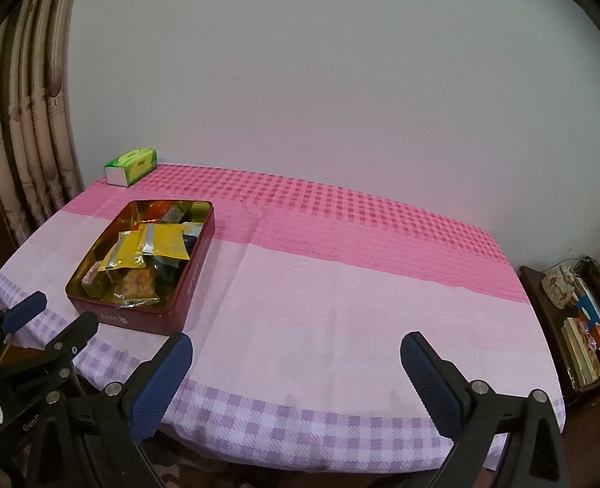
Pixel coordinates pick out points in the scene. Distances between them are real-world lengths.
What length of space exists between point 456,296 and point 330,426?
314 mm

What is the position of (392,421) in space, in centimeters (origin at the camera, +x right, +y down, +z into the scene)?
(10.2, 19.0, 21.1)

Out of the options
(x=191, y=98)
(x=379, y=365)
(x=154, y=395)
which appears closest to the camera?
(x=154, y=395)

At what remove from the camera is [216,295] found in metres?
0.323

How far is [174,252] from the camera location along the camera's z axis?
0.290 meters

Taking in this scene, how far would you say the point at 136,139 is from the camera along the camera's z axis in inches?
24.89

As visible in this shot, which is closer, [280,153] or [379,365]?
[379,365]

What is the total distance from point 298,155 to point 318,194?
120 millimetres

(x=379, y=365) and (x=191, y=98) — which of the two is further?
(x=191, y=98)

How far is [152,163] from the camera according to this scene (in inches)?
24.09

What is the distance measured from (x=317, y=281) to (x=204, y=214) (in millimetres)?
228

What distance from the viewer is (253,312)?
311 millimetres

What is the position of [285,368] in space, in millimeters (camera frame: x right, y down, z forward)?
(-16, 137, 256)

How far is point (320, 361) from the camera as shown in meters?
0.268

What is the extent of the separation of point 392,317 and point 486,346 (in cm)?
17.8

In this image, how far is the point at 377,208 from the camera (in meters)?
0.581

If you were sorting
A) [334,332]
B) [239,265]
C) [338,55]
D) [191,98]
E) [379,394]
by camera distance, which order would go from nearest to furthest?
[379,394] < [334,332] < [239,265] < [338,55] < [191,98]

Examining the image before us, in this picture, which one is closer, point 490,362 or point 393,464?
point 393,464

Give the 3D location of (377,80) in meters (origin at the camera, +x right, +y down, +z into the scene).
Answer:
(0.174, -0.374, 0.468)

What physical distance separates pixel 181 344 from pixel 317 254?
337mm

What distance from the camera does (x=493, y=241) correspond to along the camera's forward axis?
1.876ft

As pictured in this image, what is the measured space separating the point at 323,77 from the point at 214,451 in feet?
2.213

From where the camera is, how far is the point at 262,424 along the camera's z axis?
0.200 m
